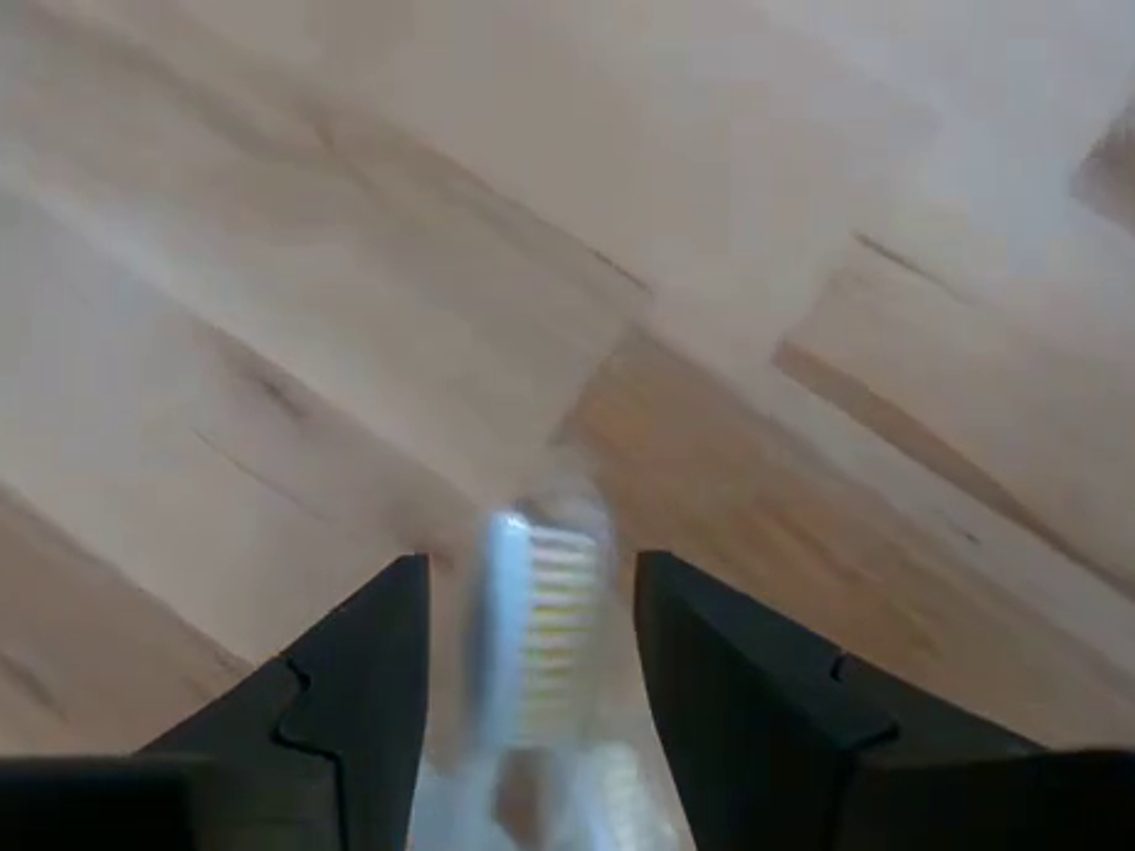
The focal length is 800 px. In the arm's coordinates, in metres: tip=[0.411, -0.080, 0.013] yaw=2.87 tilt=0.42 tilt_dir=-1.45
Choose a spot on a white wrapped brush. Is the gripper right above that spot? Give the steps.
White wrapped brush: pixel (526, 605)
Spot straight below the gripper: (555, 561)
Offset right in the picture ≈ -0.005 m
Offset up in the picture ≈ -0.008 m
Picture right, in the arm's axes = (cos(yaw), sin(yaw)) = (cos(2.87), sin(2.87)) = (-0.963, 0.268)
Picture up, in the arm's axes = (-sin(yaw), cos(yaw)) = (-0.268, -0.963)
Move = offset right × picture right + offset up × picture up = -0.005 × (-0.963, 0.268) + (-0.008) × (-0.268, -0.963) = (0.007, 0.006) m
Goal = tip + move = (0.411, -0.080) + (0.007, 0.006) = (0.418, -0.074) m
Length of the move = √(0.007² + 0.006²) = 0.009 m
Lined up (within 0.02 m)? 0.009 < 0.02, so yes
